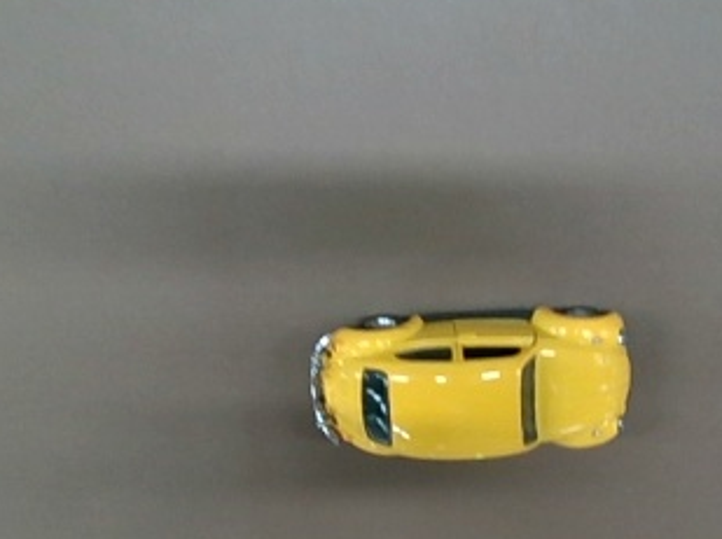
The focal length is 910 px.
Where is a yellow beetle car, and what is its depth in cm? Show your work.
Pixel: (463, 381)
Opposite edges: (311, 395), (628, 376)
Span in pixels = sqrt((628 - 311)**2 + (395 - 376)**2) = 318 px
True span ~ 10.9 cm
Depth = focal length * true span / span in pixels = 910 * 10.9 / 318 = 31.2 cm
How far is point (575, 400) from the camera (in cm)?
30.1
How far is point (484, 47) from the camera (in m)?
0.29
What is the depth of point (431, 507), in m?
0.34
